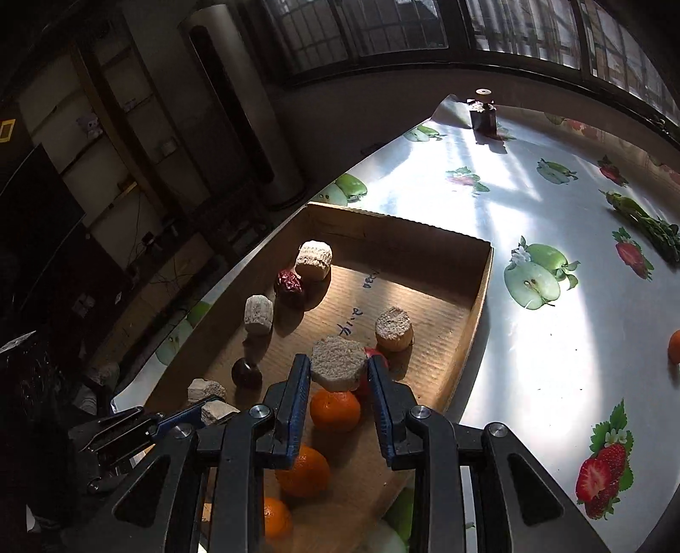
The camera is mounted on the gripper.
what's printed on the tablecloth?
fruit, like strawberries and green apples
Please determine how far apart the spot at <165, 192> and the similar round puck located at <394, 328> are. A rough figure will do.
1.91 m.
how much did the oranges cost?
can't tell from the photo
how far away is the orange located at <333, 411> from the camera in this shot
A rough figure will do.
0.15 m.
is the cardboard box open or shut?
open
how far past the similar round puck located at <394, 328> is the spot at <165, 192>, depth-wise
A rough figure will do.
1.26 m.
